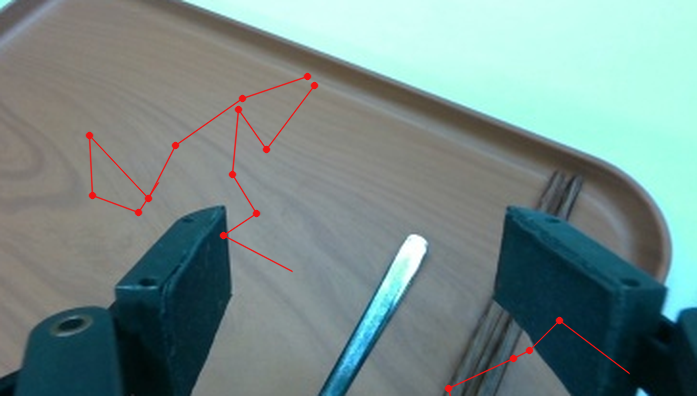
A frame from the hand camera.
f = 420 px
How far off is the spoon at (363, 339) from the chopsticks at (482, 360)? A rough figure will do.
4 cm
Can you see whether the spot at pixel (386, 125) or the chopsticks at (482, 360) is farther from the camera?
the spot at pixel (386, 125)
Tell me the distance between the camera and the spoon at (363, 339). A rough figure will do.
15 cm
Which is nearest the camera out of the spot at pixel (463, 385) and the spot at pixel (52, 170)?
the spot at pixel (463, 385)
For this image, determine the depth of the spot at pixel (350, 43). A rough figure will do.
23 cm
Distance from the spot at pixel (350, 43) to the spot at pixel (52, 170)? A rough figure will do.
17 cm
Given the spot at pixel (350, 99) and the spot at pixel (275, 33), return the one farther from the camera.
the spot at pixel (275, 33)
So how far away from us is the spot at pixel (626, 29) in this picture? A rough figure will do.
21 cm
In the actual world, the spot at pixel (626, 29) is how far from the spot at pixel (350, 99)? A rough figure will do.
14 cm
